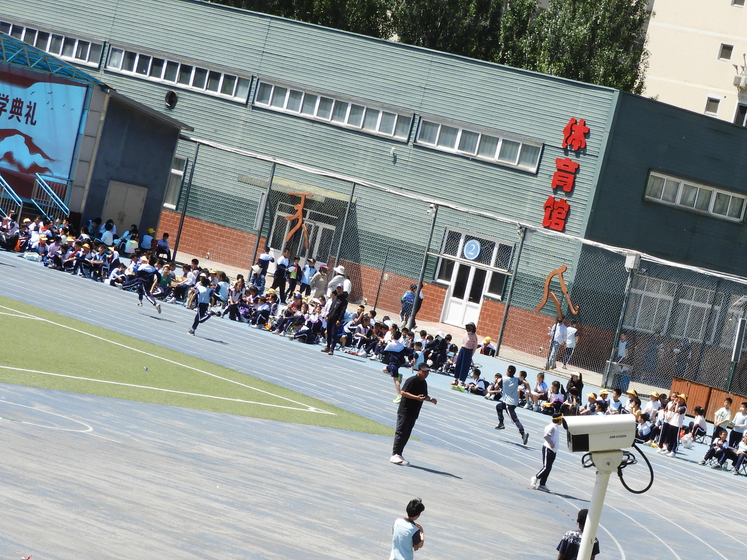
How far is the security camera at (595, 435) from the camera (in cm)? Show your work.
Edge pixels: (567, 434), (635, 431)
True span ≈ 20.8 cm
Apparent span = √((635 - 567)² + (434 - 431)²) = 68 px
Focal length ≈ 3100 px
Distance from the camera = focal length × true span / apparent span = 3100 × 20.8 / 68 = 948.2 cm
